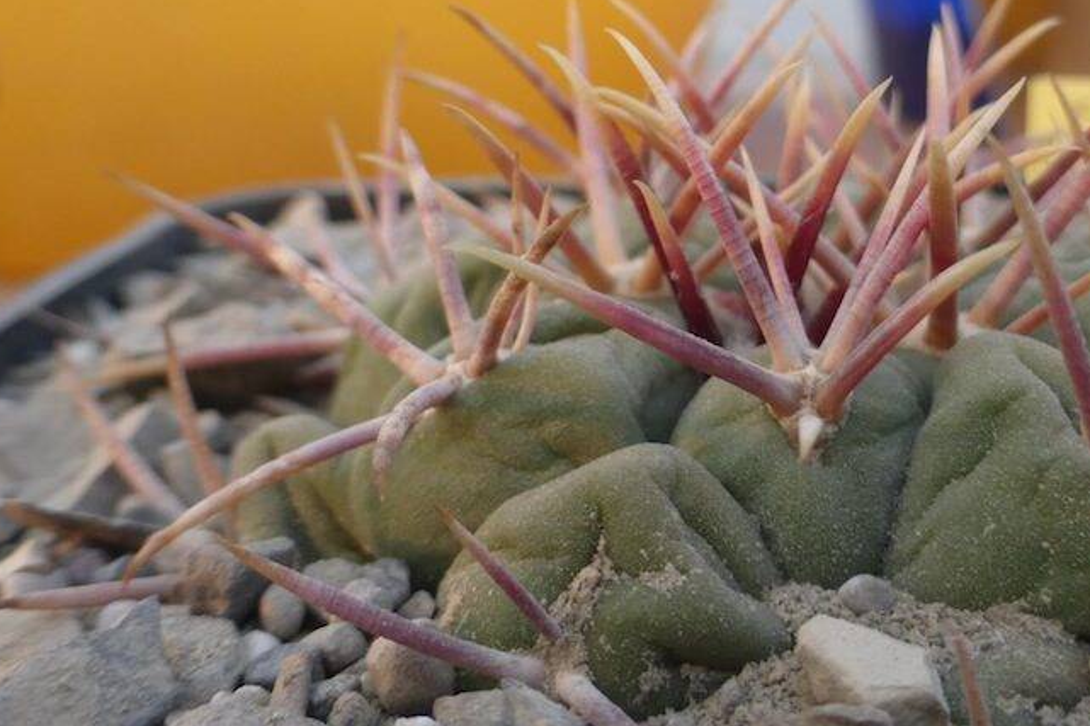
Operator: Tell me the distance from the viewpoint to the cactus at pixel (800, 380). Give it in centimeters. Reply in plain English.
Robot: Somewhere near 14.4 centimetres.
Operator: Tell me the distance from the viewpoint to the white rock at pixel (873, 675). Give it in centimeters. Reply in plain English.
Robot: Somewhere near 13.6 centimetres.
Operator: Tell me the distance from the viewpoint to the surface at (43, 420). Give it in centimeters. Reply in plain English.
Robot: Somewhere near 20.7 centimetres.
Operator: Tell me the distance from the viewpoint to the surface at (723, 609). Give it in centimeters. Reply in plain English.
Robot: Somewhere near 14.2 centimetres.
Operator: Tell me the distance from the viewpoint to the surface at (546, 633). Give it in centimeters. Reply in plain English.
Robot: Somewhere near 14.1 centimetres.
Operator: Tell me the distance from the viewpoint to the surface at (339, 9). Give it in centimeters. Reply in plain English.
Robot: Somewhere near 34.3 centimetres.
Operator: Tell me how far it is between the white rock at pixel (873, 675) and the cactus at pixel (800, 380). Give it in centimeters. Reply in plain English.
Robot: Roughly 1.9 centimetres in a straight line.
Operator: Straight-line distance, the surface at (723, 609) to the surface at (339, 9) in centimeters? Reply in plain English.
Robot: They're about 21.9 centimetres apart.
